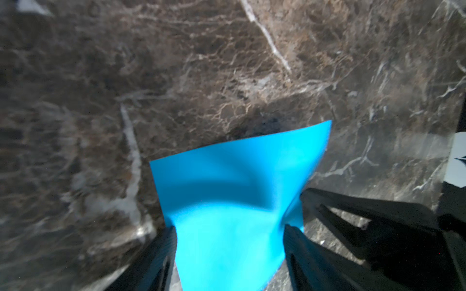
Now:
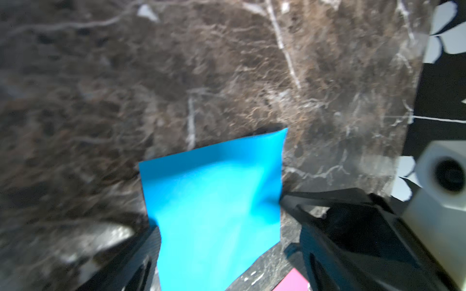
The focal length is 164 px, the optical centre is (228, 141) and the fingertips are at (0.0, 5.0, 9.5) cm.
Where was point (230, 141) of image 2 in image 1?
[191, 151]
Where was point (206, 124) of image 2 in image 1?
[153, 135]
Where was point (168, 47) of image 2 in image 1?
[75, 47]
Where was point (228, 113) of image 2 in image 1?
[183, 117]
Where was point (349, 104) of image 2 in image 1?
[371, 79]
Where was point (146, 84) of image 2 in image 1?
[53, 99]
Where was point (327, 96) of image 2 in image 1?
[333, 74]
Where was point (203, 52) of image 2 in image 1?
[130, 45]
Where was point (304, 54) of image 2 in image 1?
[291, 24]
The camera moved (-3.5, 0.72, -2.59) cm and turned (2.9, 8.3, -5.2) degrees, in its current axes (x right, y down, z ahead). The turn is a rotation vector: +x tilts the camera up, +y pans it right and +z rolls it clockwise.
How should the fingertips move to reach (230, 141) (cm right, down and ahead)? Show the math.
Match in image 1: (191, 151)
Lens distortion: small
With the camera's turn undone = (191, 151) rotated by (-2.9, -8.3, 5.2) degrees = (164, 155)
Disparity in x = 164 − 230 = -66 px
Pixels from centre = 164 − 228 = -64 px
Depth = (focal length × move right − pixels from centre × move ahead) ÷ disparity = (164 × (-3.5) − (-64) × (-2.59)) ÷ (-66) = (-574 − 165.76) ÷ (-66) = -739.76 ÷ (-66) = 11.2 cm
Right of the camera = (x − centre x) × depth ÷ focal length = (230 − 228) × 11.2 ÷ 164 = 0.1 cm
Down from the camera = (y − centre y) × depth ÷ focal length = (141 − 141) × 11.2 ÷ 164 = 0.0 cm
From the fingertips = (right, down, depth) − fingertips = (0.1, 0.0, 11.2) − (0.0, 5.0, 9.5) = (0.1, -5.0, 1.7) cm
Would closing now pinch that exact spot? no
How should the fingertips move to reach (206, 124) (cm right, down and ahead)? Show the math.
Match in image 1: (153, 135)
Lens distortion: small
With the camera's turn undone = (153, 135) rotated by (-2.9, -8.3, 5.2) degrees = (123, 135)
Disparity in x = 123 − 206 = -83 px
Pixels from centre = 123 − 228 = -105 px
Depth = (focal length × move right − pixels from centre × move ahead) ÷ disparity = (164 × (-3.5) − (-105) × (-2.59)) ÷ (-83) = (-574 − 271.95) ÷ (-83) = -845.95 ÷ (-83) = 10.2 cm
Right of the camera = (x − centre x) × depth ÷ focal length = (206 − 228) × 10.2 ÷ 164 = -1.4 cm
Down from the camera = (y − centre y) × depth ÷ focal length = (124 − 141) × 10.2 ÷ 164 = -1.1 cm
From the fingertips = (right, down, depth) − fingertips = (-1.4, -1.1, 10.2) − (0.0, 5.0, 9.5) = (-1.4, -6.1, 0.7) cm
Would closing now pinch that exact spot? no
